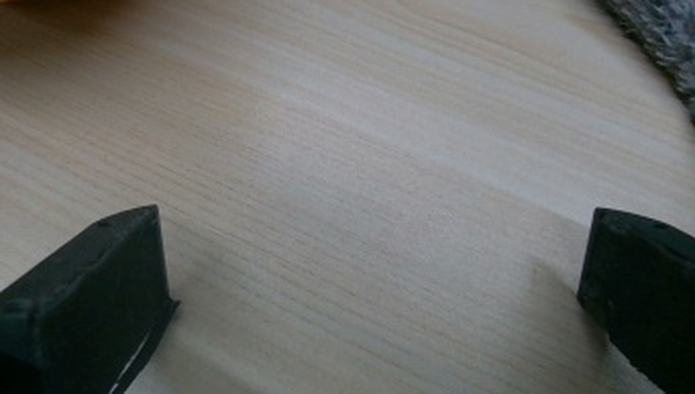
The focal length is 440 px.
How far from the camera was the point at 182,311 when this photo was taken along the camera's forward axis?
0.095 m

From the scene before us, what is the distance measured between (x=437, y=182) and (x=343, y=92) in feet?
0.121

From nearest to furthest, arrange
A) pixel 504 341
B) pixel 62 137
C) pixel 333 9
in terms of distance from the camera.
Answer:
pixel 504 341 < pixel 62 137 < pixel 333 9

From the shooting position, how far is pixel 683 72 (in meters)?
0.124

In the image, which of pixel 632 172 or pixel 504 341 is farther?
pixel 632 172

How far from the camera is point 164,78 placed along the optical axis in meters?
0.125

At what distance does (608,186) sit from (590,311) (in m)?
0.035

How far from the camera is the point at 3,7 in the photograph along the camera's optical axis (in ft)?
0.449

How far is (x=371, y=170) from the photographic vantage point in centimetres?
11.3

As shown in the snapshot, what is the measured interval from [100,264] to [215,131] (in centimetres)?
6.3

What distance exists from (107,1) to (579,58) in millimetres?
148

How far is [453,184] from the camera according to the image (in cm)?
11.2

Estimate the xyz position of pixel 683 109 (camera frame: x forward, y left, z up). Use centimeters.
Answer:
(12.5, -9.3, 2.4)

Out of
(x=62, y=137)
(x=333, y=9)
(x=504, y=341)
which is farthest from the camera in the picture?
(x=333, y=9)

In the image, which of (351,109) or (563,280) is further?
(351,109)

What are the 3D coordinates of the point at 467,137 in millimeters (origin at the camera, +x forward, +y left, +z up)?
(119, -32, 16)

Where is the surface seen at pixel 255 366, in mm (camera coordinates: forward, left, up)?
(91, 19, -35)

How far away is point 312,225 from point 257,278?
1.8cm

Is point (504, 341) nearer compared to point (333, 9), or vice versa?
point (504, 341)

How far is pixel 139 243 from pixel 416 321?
58 mm

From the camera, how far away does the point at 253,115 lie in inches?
4.73

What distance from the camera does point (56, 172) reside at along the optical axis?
110mm

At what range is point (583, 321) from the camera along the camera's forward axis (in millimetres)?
98
